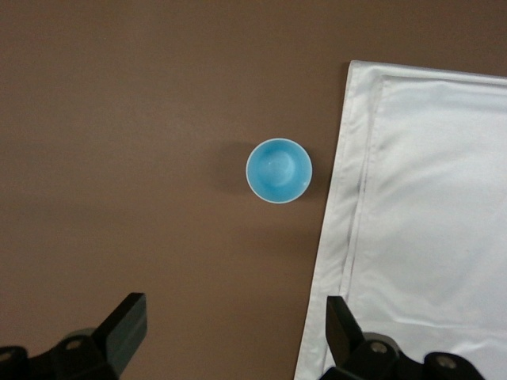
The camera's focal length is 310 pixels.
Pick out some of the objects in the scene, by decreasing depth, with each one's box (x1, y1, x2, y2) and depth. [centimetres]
1. white cloth: [295, 61, 507, 380], 44.5 cm
2. blue bowl: [246, 139, 312, 203], 43.8 cm

